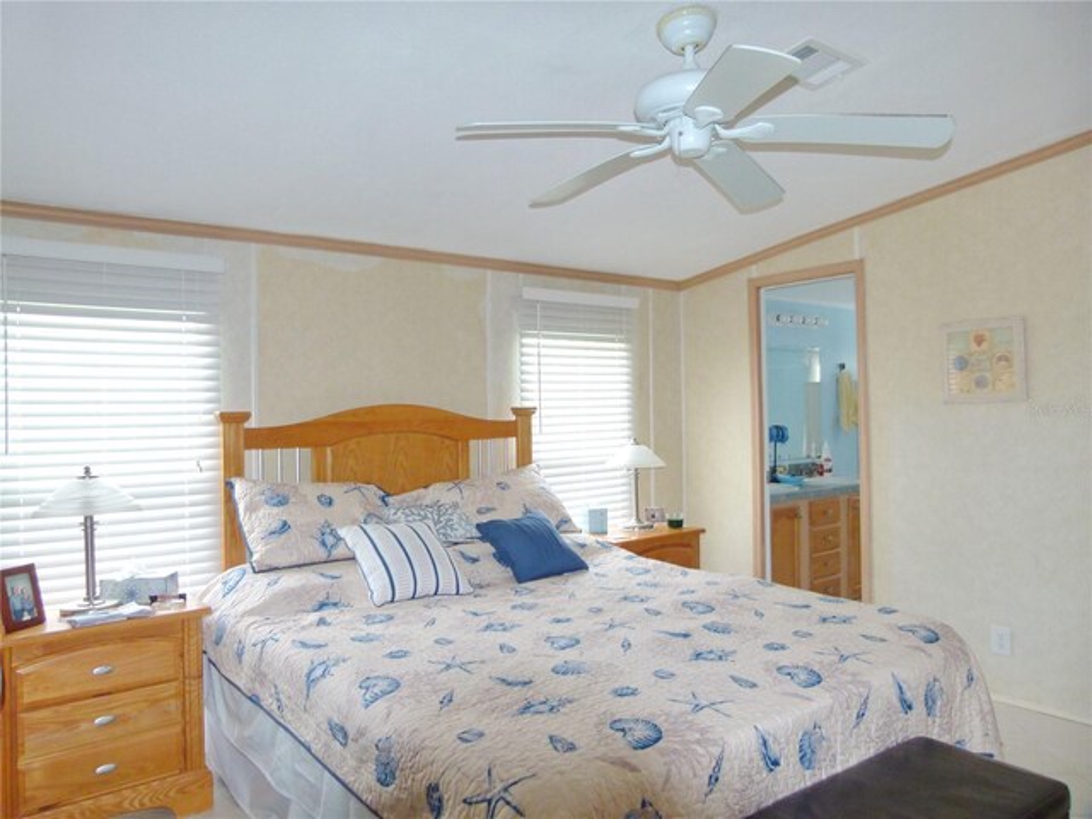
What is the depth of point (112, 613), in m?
2.64
